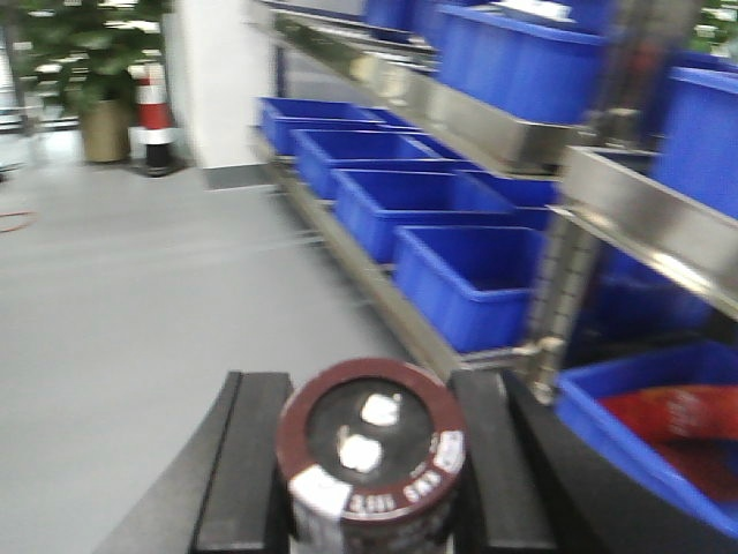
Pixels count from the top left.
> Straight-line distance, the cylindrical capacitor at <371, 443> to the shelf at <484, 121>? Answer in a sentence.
The cylindrical capacitor at <371, 443> and the shelf at <484, 121> sit about 100.4 centimetres from each other.
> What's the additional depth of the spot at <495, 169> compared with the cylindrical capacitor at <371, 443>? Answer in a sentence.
The depth of the spot at <495, 169> exceeds that of the cylindrical capacitor at <371, 443> by 91.0 centimetres.
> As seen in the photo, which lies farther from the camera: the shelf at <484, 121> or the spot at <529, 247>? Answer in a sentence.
As for the shelf at <484, 121> and the spot at <529, 247>, the farther away is the spot at <529, 247>.
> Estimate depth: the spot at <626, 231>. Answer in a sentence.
The spot at <626, 231> sits 82.4 centimetres from the camera.
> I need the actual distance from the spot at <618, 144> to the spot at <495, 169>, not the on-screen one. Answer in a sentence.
The 3D distance between the spot at <618, 144> and the spot at <495, 169> comes to 20.1 centimetres.
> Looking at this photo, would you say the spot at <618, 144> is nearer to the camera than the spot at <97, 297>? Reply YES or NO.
YES
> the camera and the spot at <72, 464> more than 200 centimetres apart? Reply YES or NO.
NO
